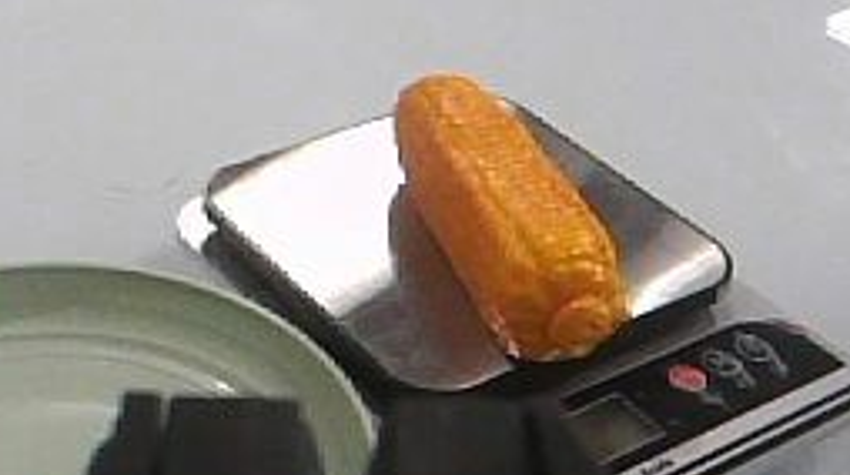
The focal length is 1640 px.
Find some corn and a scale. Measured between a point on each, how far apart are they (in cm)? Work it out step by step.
Corn: pixel (533, 255), depth ≈ 47.2 cm
Scale: pixel (704, 379), depth ≈ 50.7 cm
Difference in the image plane ≈ 7.0 cm
Depth difference = 50.7 - 47.2 = 3.5 cm
Distance = √(difference in the image plane² + depth difference²) = √(7.0² + 3.5²) = 7.8 cm
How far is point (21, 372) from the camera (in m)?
0.516
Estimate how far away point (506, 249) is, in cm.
47.8
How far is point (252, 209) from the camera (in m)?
0.552
